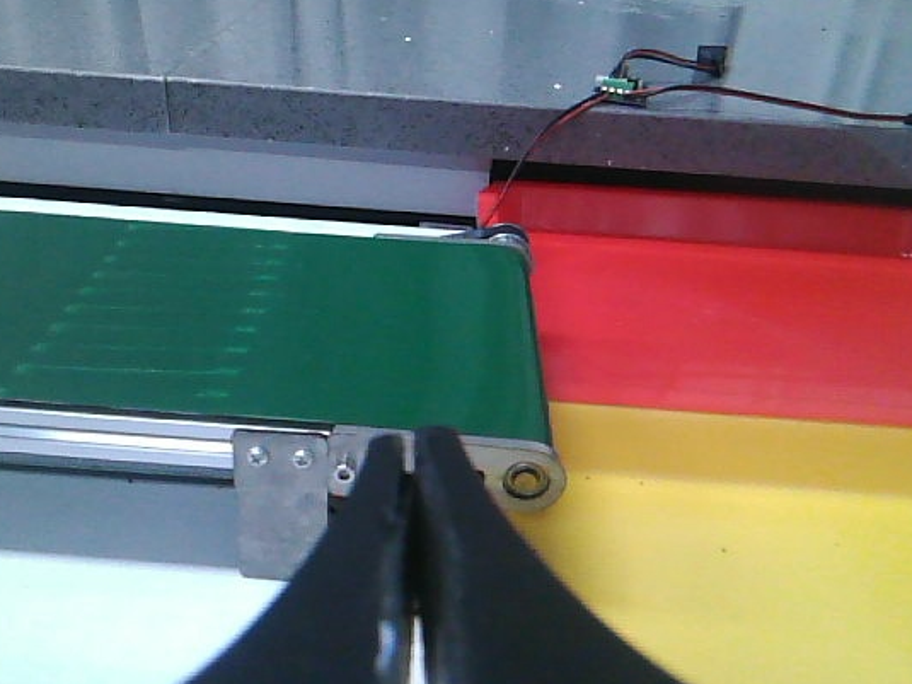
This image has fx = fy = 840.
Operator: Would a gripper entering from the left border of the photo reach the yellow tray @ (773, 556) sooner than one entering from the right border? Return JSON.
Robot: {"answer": "no"}
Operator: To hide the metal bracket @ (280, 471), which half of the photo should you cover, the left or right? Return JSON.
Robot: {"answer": "left"}
